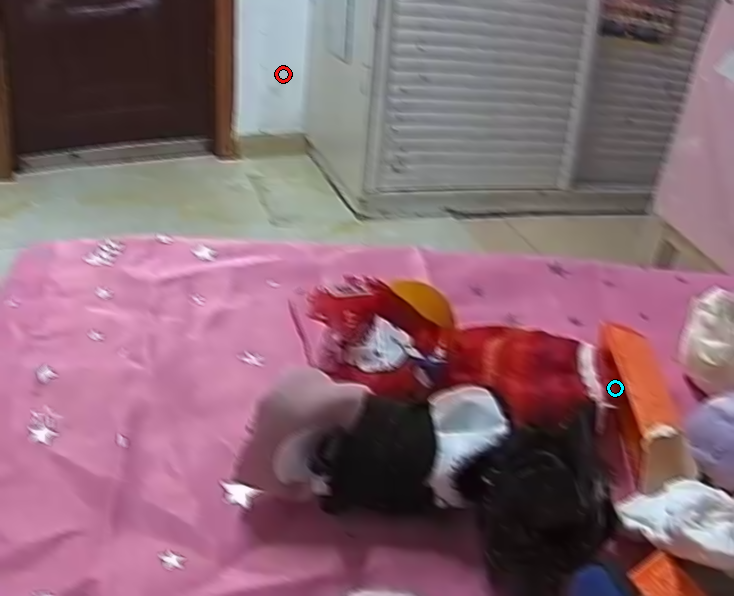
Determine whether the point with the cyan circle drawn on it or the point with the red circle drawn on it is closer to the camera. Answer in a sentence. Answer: The point with the cyan circle drawn on it, I think.
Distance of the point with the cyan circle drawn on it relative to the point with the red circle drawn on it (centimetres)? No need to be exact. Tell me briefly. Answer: About 239 cm.
